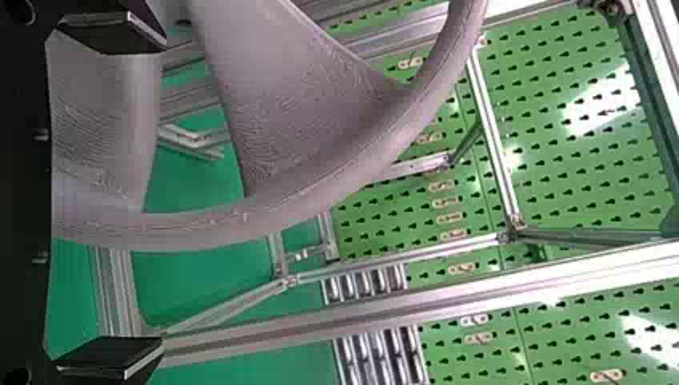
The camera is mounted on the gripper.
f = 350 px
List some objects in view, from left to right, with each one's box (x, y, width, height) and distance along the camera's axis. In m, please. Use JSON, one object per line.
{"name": "aluminum profile frame", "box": [90, 249, 65, 88], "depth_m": 0.268}
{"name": "metal roller rack", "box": [96, 0, 583, 385], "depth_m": 1.020}
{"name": "aluminum profile frame", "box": [102, 0, 577, 367], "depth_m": 0.211}
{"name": "aluminum profile frame", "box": [157, 279, 131, 56], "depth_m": 0.388}
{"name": "aluminum profile frame", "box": [159, 124, 72, 36], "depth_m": 0.447}
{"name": "aluminum profile frame", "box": [267, 233, 21, 45], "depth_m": 0.650}
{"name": "green perforated panel", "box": [333, 6, 346, 379], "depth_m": 0.987}
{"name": "aluminum profile frame", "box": [372, 125, 112, 58], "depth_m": 1.013}
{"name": "aluminum profile frame", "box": [468, 37, 57, 192], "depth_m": 0.592}

